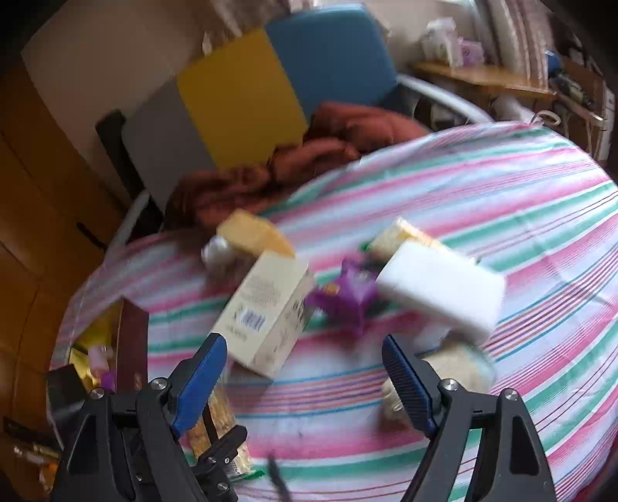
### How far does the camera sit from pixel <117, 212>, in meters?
1.129 meters

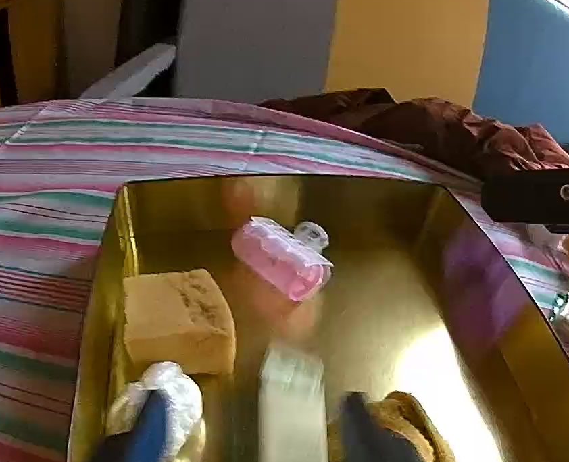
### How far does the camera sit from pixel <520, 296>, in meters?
0.256 meters

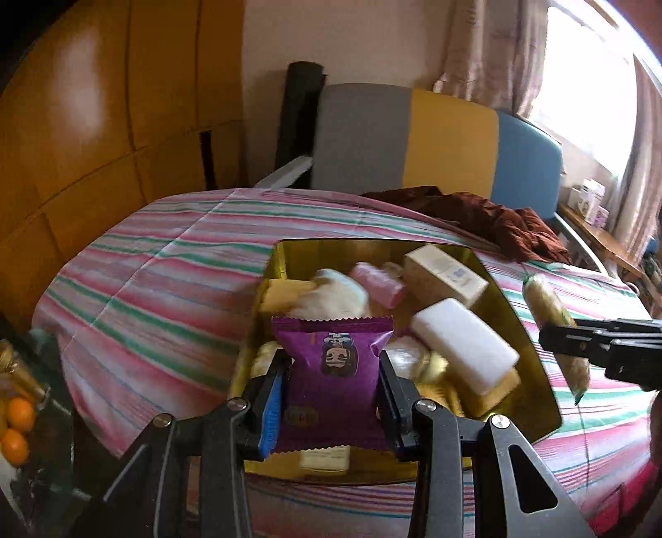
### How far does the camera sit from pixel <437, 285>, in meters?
0.278 meters

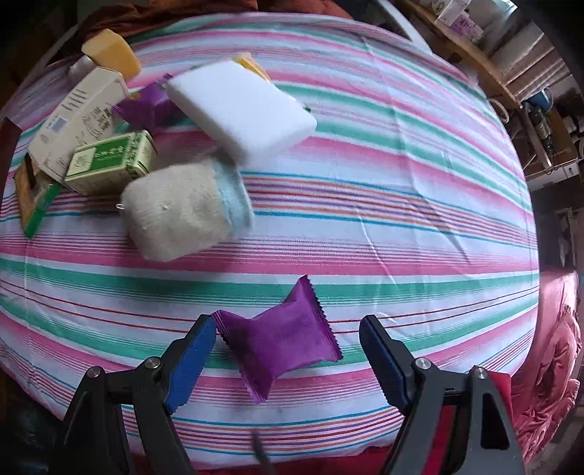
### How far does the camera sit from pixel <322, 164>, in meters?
0.162 meters

